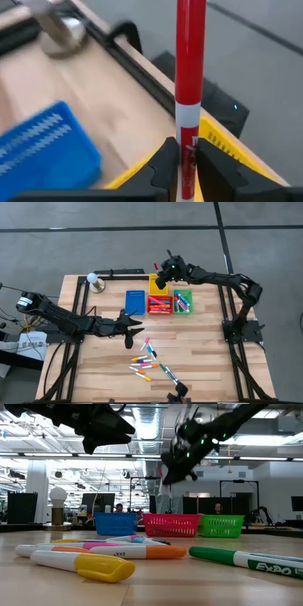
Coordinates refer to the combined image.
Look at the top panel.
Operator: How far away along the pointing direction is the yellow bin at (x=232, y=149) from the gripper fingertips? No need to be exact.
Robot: about 100 mm
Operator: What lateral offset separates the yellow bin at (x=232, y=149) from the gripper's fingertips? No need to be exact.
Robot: right 62 mm
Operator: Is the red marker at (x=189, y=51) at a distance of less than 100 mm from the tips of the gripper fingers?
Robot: yes
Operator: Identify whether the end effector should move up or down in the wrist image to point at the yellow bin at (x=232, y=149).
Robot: down
